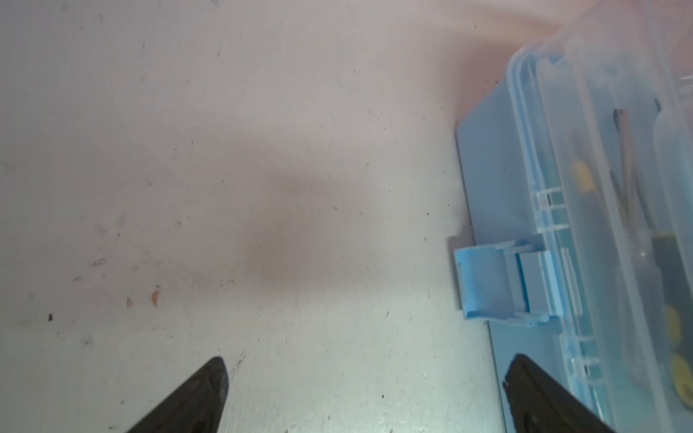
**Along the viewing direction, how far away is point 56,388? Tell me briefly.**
It's 15.3 cm away.

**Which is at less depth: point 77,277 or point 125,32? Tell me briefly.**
The nearer one is point 77,277.

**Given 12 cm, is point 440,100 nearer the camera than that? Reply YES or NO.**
NO.

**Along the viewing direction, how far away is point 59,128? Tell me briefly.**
17.5 cm from the camera.

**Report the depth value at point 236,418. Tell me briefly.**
It's about 16.5 cm away.

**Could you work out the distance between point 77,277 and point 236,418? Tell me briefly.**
It comes to 11.3 cm.

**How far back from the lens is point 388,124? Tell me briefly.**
Depth: 22.0 cm.

